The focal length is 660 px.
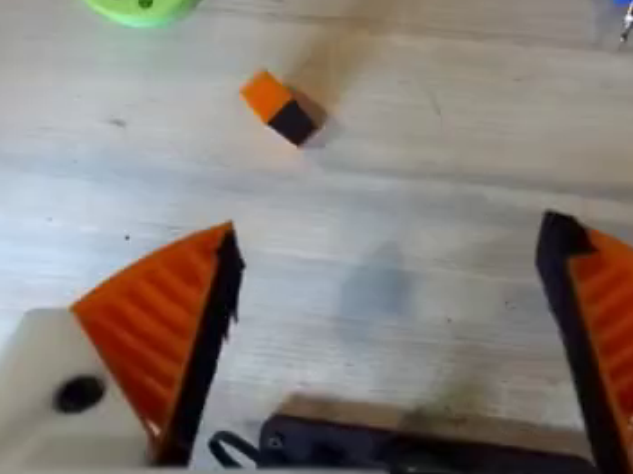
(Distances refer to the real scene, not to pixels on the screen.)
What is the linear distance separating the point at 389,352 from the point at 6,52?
327mm

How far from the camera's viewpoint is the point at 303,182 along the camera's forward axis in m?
0.429

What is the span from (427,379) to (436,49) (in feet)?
0.697

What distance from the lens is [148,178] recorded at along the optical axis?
445mm

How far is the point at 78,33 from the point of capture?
0.459 metres

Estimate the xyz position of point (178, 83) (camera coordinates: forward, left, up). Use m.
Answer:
(0.446, 0.090, 0.102)

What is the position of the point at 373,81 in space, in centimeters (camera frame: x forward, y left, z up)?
(42.6, -3.7, 10.1)

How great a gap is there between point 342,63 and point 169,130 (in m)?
0.122

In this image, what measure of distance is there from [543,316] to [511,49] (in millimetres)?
172

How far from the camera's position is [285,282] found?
427 mm

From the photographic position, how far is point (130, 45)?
45.2cm

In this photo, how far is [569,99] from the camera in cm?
40.6

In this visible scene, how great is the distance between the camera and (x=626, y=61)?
401 mm

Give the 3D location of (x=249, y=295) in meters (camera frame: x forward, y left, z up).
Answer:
(0.430, 0.042, -0.038)

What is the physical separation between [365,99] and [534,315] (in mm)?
175

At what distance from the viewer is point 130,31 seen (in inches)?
17.84

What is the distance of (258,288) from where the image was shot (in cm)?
42.9

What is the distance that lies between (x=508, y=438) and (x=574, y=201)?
0.154 metres
